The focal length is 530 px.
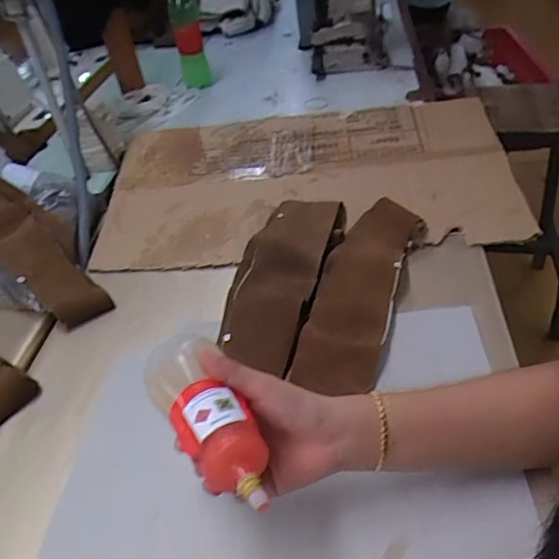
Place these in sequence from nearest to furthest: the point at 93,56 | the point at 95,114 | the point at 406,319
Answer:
the point at 406,319 → the point at 95,114 → the point at 93,56

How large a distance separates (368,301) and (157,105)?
633 mm

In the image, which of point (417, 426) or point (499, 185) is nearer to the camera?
point (417, 426)

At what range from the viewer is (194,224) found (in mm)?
746

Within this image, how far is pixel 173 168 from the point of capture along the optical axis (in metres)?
0.835

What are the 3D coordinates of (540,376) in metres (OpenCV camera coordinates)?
(0.201, 0.074, 0.410)

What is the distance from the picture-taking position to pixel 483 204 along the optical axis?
2.288 feet

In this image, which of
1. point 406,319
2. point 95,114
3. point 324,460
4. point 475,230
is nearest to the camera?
point 324,460

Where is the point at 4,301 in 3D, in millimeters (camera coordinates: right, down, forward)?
(-349, 27, 677)

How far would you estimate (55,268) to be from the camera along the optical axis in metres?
0.655

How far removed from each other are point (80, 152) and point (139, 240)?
0.214 metres

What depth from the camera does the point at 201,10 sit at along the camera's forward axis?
1.291m

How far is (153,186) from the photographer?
0.817 meters

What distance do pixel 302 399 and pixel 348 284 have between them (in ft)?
0.776

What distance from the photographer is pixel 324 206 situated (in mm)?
719

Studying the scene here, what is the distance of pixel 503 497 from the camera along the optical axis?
410mm

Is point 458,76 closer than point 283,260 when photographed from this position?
No

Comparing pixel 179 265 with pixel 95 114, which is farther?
pixel 95 114

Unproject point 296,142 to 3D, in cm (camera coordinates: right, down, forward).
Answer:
(2.8, -21.8, 84.9)

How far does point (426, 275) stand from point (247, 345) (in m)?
0.233

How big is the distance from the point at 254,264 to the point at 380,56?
2.229ft

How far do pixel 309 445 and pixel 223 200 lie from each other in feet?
1.542

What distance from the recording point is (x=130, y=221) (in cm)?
78.0
